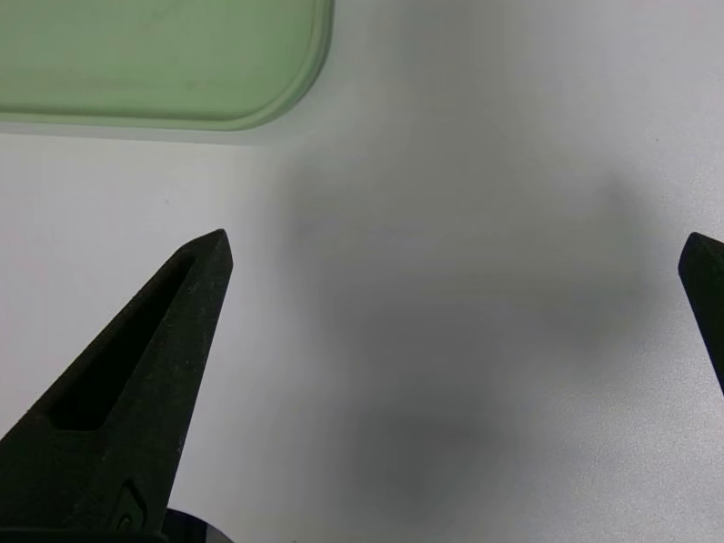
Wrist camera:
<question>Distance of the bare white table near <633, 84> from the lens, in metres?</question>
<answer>0.166 metres.</answer>
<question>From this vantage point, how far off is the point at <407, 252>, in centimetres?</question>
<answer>Around 19.2 centimetres.</answer>
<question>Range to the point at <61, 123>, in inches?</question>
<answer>Close to 9.2 inches.</answer>
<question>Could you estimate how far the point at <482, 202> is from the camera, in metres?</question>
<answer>Roughly 0.183 metres from the viewpoint.</answer>
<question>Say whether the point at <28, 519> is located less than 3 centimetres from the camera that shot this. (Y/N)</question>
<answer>N.</answer>
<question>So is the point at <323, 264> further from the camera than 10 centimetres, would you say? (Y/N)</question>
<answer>Y.</answer>
